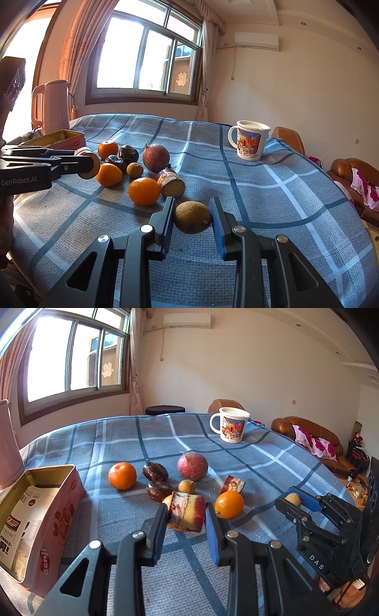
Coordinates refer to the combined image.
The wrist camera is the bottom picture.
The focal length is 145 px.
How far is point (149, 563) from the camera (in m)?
0.064
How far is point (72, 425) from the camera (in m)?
0.343
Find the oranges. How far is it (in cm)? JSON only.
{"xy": [122, 475], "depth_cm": 20.1}
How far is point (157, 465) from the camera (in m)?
0.233
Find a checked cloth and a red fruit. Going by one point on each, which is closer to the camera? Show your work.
Checked cloth: at (118, 441), depth ≈ 35.2 cm
Red fruit: at (192, 466), depth ≈ 22.4 cm
Comparison: 22.4 < 35.2
Closer: red fruit
